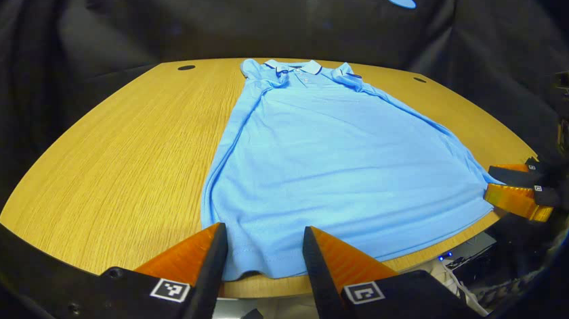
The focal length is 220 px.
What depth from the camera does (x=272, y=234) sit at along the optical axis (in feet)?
0.470

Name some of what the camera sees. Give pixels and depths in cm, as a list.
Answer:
- yellow-brown wooden table (125, 163): 18.4 cm
- light blue short-sleeved polo shirt (322, 169): 20.6 cm

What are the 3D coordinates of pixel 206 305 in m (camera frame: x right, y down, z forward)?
(-0.030, 0.069, 0.065)

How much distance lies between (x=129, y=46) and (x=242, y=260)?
0.767m

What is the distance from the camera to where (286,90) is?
1.257 ft

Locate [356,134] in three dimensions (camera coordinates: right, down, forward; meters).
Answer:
(0.094, -0.035, 0.268)

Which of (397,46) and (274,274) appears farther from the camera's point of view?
(397,46)

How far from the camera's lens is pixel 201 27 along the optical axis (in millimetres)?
525

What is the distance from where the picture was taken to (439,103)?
444 millimetres

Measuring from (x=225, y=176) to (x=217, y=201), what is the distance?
0.104ft

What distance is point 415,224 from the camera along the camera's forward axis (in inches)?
6.07

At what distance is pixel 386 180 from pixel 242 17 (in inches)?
26.21

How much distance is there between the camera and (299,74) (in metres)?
0.472

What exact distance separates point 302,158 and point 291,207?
70 millimetres

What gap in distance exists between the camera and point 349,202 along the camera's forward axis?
172 millimetres

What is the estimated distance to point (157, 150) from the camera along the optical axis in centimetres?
20.9

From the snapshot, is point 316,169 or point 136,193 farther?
point 316,169

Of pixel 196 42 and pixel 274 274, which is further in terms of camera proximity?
pixel 196 42
